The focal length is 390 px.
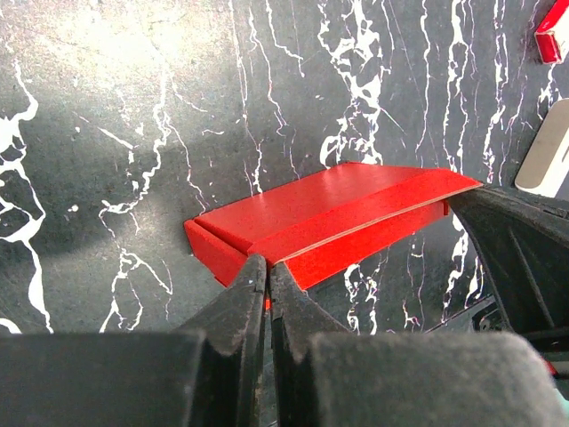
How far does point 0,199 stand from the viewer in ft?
0.564

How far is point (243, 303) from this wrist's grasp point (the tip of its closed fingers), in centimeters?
5.5

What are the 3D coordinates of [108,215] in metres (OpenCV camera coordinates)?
(-0.093, 0.001, 0.199)

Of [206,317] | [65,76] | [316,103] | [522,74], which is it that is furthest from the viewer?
[522,74]

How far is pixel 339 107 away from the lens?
26.3 centimetres

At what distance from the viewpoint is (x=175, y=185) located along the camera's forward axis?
215 millimetres

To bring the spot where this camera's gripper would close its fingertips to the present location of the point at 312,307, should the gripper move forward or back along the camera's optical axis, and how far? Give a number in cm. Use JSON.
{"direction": "back", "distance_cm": 5.6}

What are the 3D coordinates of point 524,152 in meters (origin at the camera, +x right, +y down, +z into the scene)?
(0.249, -0.063, 0.404)

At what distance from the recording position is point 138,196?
0.673 feet

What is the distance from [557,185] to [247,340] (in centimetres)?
43.9

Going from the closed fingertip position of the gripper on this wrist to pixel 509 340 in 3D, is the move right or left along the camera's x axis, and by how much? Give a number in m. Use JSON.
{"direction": "right", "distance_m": 0.027}

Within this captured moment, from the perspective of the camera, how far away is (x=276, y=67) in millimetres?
231

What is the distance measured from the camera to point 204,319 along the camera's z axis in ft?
0.276

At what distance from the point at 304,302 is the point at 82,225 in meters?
0.146

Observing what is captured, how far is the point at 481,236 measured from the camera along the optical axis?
200 mm

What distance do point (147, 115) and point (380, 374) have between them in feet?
0.640

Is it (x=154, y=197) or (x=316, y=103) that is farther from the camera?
(x=316, y=103)

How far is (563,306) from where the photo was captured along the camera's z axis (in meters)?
0.169

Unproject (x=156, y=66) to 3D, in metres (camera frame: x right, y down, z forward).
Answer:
(-0.066, -0.075, 0.194)

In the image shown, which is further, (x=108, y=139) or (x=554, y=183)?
(x=554, y=183)

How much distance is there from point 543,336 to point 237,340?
0.535ft

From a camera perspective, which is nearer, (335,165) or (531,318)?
(531,318)

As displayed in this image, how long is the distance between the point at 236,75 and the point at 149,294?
0.445 feet

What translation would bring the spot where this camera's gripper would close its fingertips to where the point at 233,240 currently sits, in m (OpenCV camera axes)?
(-0.016, -0.007, 0.022)

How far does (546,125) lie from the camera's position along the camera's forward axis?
40.4 centimetres

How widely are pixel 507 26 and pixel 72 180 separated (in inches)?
14.39

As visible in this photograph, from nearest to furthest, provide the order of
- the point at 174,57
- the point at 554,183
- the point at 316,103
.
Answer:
the point at 174,57 < the point at 316,103 < the point at 554,183
